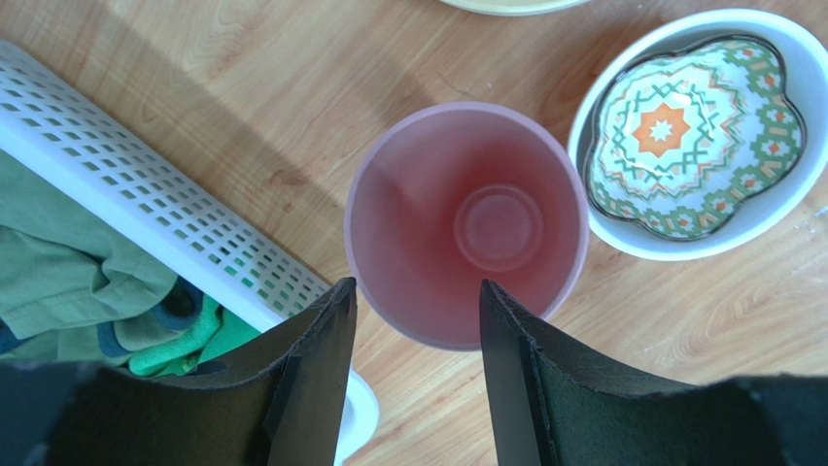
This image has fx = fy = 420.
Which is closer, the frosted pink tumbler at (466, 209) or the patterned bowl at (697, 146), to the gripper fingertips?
The frosted pink tumbler.
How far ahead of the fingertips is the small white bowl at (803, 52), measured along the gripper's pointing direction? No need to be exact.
9 cm.
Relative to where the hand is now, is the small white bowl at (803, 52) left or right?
Right.
